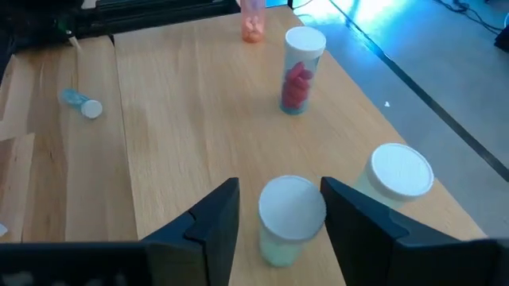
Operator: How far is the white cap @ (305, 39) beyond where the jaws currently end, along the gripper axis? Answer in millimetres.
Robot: ~83 mm
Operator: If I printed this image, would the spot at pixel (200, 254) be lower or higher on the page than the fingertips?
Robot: lower
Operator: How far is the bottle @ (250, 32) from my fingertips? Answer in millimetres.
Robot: ~195 mm
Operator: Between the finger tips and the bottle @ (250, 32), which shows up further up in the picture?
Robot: the bottle @ (250, 32)
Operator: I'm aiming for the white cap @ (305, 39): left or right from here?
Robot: right
